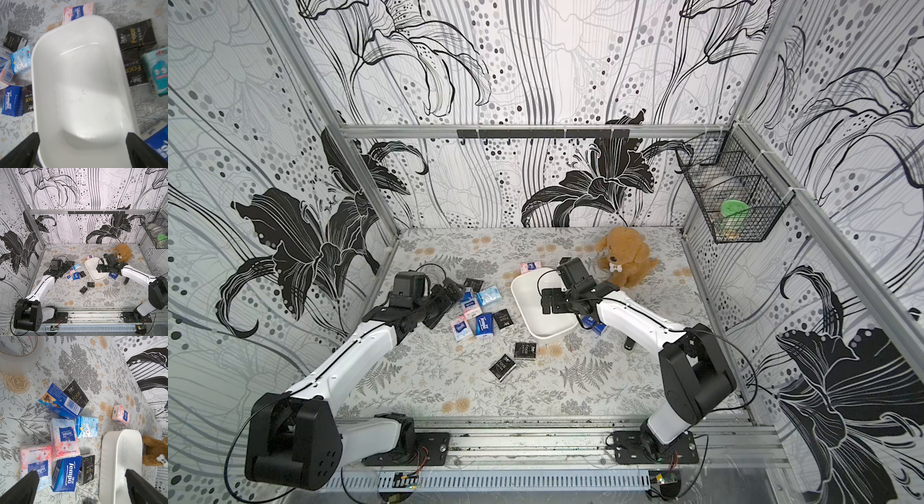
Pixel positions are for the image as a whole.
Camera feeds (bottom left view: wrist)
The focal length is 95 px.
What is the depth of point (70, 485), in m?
0.20
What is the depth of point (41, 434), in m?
0.20
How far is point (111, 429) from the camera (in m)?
0.34
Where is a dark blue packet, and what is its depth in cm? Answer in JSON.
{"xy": [67, 472], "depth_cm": 20.1}
